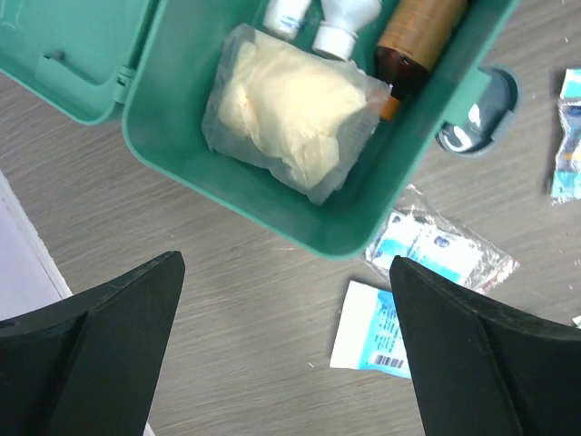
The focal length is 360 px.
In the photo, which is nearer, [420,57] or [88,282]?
[420,57]

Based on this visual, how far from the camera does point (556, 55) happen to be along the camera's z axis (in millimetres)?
266

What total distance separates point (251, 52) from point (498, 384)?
0.249 meters

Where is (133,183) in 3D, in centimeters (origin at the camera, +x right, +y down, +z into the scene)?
(-15.1, -3.4, 34.2)

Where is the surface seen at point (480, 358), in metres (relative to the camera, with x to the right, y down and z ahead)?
(0.043, 0.031, 0.079)

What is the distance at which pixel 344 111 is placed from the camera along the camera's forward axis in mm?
249

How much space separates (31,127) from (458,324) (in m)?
0.406

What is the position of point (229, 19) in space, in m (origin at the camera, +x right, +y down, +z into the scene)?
(-0.044, -0.145, 0.256)

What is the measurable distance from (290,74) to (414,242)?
173 millimetres

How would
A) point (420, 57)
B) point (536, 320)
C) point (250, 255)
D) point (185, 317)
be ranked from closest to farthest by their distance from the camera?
point (536, 320) < point (420, 57) < point (250, 255) < point (185, 317)

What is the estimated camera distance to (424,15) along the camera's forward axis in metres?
0.233

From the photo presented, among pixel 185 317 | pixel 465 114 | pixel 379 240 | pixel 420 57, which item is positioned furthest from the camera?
pixel 185 317

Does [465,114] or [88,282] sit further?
[88,282]

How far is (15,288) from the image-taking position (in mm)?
376

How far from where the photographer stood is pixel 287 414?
1.278 ft

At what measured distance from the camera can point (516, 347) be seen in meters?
0.067

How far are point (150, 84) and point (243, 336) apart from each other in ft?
0.859

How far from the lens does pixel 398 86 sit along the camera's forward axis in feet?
0.835

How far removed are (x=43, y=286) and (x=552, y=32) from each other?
0.527 m

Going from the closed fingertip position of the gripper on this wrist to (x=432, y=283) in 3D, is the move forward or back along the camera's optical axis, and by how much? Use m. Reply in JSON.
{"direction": "back", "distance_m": 0.042}

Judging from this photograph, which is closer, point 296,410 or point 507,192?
point 507,192

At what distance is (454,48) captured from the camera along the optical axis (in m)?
0.227

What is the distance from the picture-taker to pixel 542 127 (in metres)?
0.280

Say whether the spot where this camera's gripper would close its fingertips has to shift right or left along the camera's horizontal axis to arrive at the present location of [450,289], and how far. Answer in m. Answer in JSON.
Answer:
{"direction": "right", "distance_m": 0.049}

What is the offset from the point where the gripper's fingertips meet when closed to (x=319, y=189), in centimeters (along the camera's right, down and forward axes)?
(2.4, -4.0, 11.8)

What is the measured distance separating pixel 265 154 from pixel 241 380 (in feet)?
0.830

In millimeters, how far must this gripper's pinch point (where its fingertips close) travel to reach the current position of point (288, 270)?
196
